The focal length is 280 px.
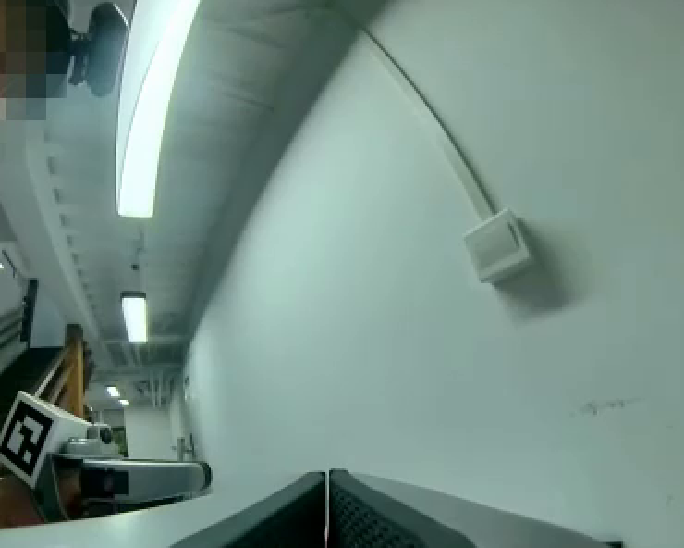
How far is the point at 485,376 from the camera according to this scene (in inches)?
16.84

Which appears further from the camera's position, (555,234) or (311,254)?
(311,254)

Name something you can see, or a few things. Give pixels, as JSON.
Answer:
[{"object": "ceiling light strip", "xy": [158, 76]}]

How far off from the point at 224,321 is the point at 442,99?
5.515ft

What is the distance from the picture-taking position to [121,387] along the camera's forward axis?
11.737ft

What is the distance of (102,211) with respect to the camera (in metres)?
1.54

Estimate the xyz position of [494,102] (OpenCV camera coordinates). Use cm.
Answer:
(27.8, -32.5, 46.7)

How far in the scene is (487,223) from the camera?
42.3 cm

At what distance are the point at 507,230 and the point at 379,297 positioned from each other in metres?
0.33

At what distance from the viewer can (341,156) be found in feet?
2.75

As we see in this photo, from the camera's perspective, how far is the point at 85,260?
180.2cm

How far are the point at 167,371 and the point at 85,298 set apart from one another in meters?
2.13

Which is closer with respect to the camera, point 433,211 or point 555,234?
point 555,234

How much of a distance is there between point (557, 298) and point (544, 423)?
0.19 meters

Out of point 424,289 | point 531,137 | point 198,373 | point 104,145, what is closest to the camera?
point 531,137

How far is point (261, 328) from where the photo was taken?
121.6cm

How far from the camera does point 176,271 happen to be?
93.56 inches

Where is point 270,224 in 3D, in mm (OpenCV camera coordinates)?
(-305, -218, 1207)
